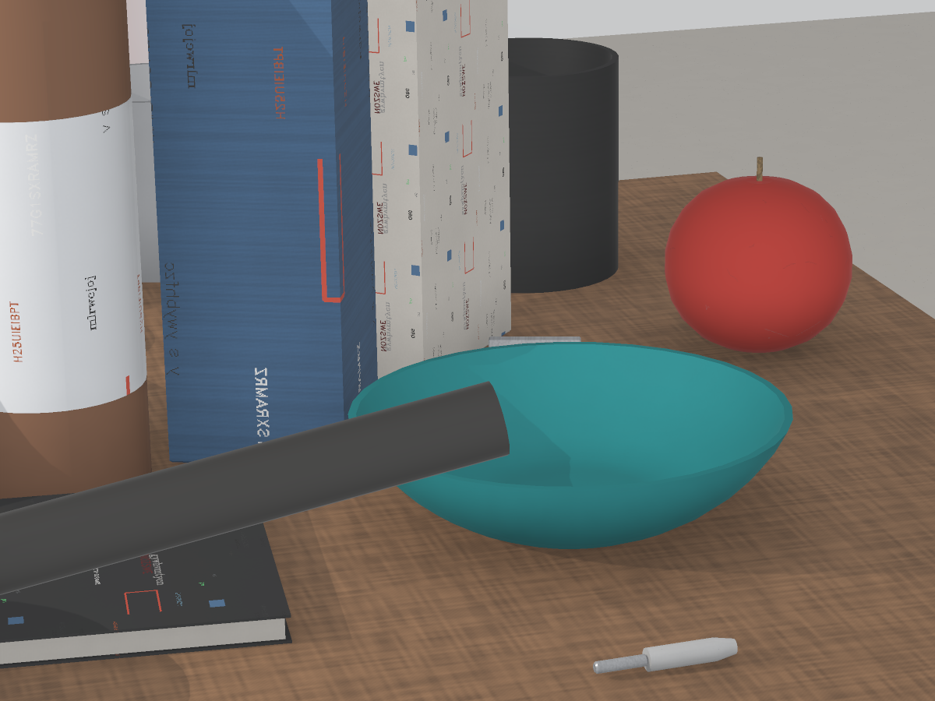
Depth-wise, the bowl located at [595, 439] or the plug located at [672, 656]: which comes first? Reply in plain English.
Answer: the plug
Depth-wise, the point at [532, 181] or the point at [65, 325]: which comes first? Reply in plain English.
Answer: the point at [65, 325]
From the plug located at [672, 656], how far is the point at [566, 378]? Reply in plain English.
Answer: roughly 217 millimeters
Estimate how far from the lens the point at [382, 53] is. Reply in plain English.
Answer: Around 1132 millimeters.
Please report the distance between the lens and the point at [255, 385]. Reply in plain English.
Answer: The camera is 1073 millimeters from the point at [255, 385].
